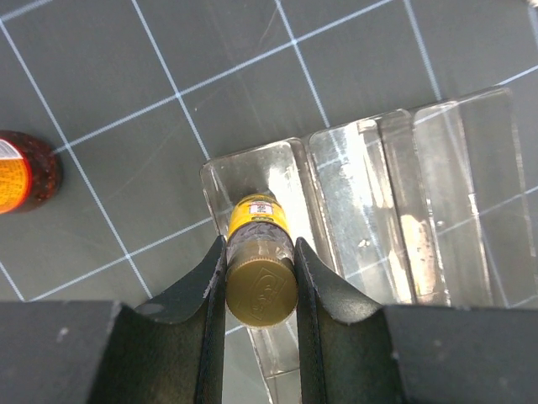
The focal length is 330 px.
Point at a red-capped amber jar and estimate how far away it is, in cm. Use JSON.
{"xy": [30, 168], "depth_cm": 23.9}
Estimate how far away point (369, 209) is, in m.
0.310
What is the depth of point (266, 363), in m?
0.324
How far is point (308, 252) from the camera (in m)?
0.123
